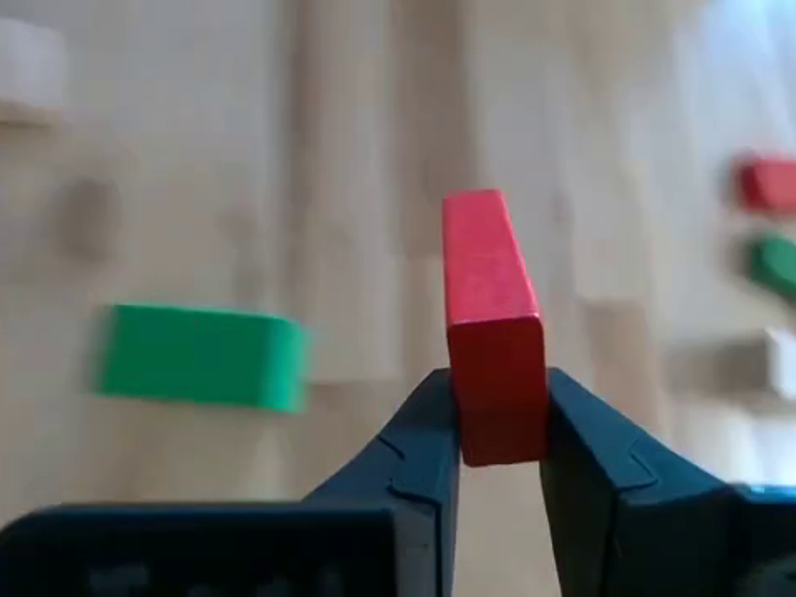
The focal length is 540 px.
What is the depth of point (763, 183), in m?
0.292
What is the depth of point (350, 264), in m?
0.213
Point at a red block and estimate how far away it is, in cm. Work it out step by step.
Position in the image: (493, 309)
Opposite edges: (448, 330), (541, 323)
Span in the image = √((541 − 448)² + (330 − 323)²) = 93 px
Actual span ≈ 1.4 cm
Distance = focal length × actual span / span in the image = 540 × 1.4 / 93 = 8.1 cm
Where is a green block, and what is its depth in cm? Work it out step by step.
Position in the image: (194, 355)
Opposite edges: (199, 402), (207, 310)
Span in the image = √((207 − 199)² + (402 − 310)²) = 92 px
Actual span ≈ 3.0 cm
Distance = focal length × actual span / span in the image = 540 × 3.0 / 92 = 17.6 cm
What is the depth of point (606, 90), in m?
0.284
